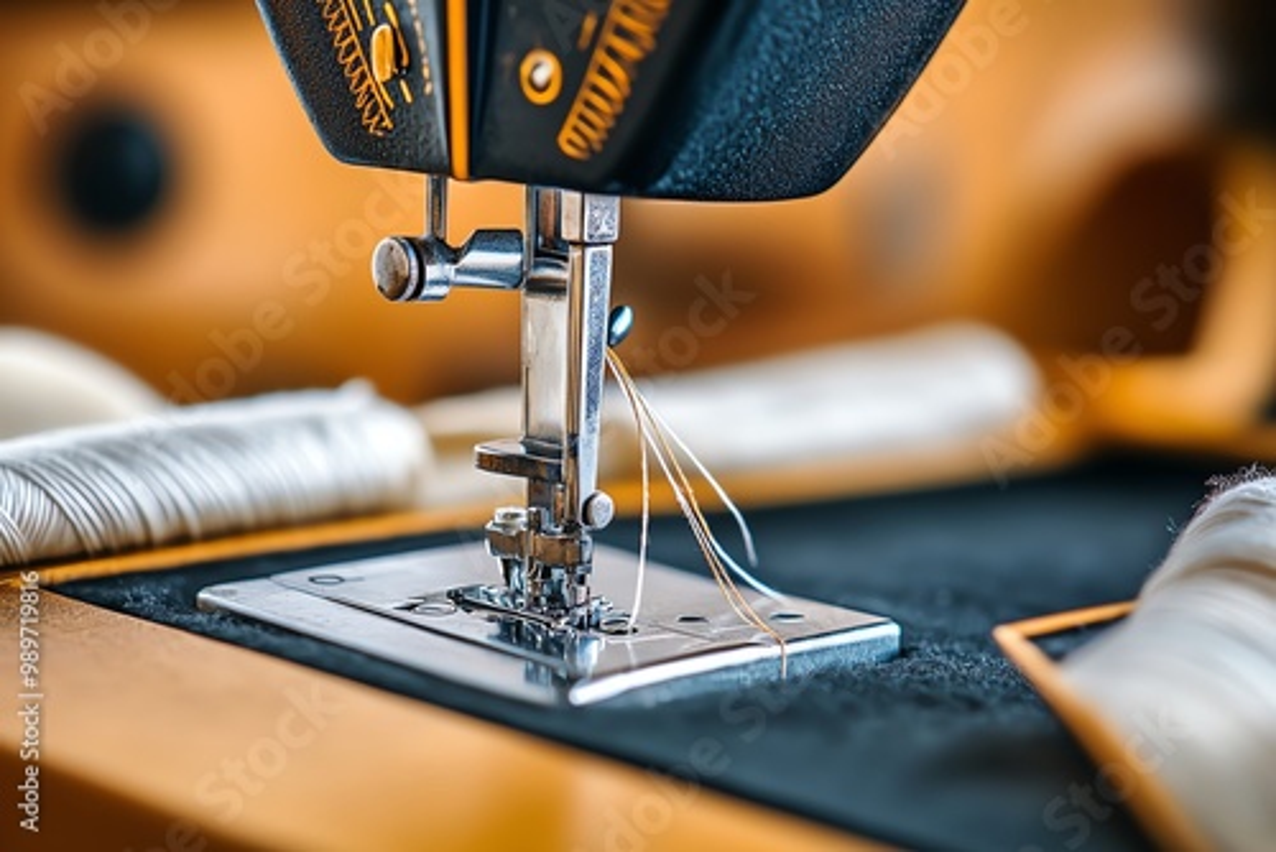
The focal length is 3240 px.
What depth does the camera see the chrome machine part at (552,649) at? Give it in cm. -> 40.6 cm.
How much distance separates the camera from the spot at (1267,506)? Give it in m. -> 0.395 m.
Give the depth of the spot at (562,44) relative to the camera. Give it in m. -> 0.385 m.
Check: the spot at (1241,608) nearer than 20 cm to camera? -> No.
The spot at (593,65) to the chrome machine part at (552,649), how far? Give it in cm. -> 7.5 cm.
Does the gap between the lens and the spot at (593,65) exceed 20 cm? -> Yes.
